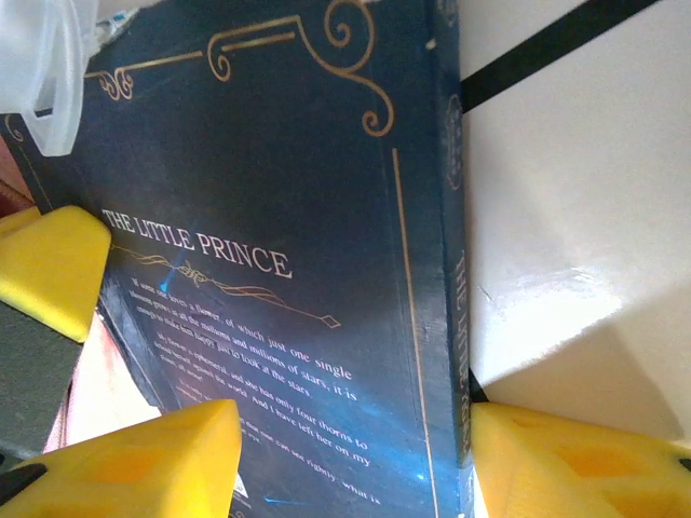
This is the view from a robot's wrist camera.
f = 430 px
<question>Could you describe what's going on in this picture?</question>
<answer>A dark blue copy of The Little Prince with gold decoration is seen close up, its back cover facing the camera. Yellow gripper parts reach in along the bottom and left edges, and a translucent plastic item pokes in at the top left. To the right is a pale, shiny surface crossed by a dark line.</answer>
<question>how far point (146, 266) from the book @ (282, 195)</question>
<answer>2.9 inches.</answer>
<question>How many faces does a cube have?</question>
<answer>Six faces.</answer>
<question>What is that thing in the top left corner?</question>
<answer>It's a translucent, whitish plastic item, only partly in view.</answer>
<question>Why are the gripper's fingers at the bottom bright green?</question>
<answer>They're actually yellow.</answer>
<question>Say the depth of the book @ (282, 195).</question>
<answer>3.1 inches.</answer>
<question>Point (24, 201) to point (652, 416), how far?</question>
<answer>8.0 inches.</answer>
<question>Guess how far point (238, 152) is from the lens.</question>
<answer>3.1 inches.</answer>
